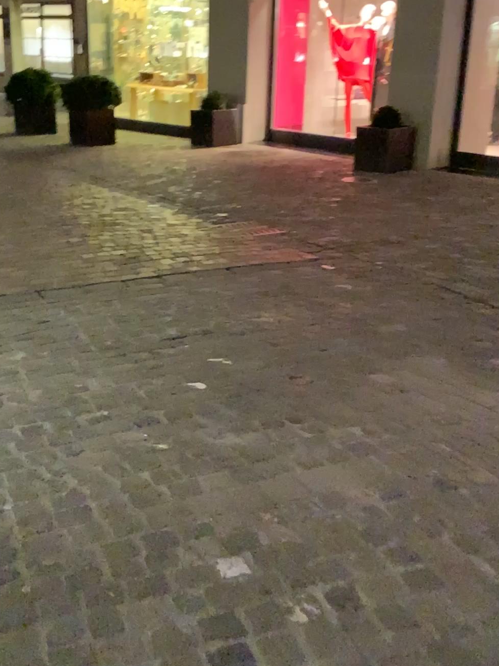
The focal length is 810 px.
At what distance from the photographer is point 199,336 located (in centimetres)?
375

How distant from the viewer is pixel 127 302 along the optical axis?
4192 millimetres

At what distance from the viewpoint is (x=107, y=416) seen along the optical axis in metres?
2.92

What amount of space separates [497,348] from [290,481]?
1692 mm

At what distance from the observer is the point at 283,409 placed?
3.02m

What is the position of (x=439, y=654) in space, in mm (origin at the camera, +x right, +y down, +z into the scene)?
(418, 703, 1823)

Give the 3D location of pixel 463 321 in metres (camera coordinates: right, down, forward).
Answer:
(1.09, -0.06, 4.15)

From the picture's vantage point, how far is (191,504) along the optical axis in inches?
93.9

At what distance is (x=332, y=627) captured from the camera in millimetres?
1899

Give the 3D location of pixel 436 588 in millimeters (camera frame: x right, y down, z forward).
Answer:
(460, 629, 2036)

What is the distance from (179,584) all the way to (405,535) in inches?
25.2

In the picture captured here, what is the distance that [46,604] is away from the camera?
1970 millimetres

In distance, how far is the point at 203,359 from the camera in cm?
347

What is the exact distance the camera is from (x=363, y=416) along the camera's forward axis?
298 cm

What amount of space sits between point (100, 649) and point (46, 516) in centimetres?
58
